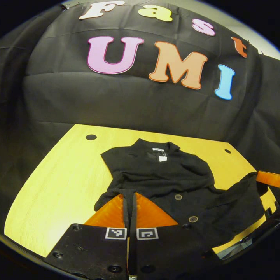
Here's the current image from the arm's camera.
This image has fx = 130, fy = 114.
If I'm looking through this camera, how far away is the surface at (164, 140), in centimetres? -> 65.8 cm
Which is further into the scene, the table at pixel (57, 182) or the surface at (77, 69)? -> The surface at (77, 69)
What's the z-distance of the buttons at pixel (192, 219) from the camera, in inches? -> 9.0 in
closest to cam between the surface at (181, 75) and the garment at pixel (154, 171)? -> The garment at pixel (154, 171)
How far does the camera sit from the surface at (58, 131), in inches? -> 26.5 in
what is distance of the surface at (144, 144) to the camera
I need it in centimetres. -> 52.8 cm
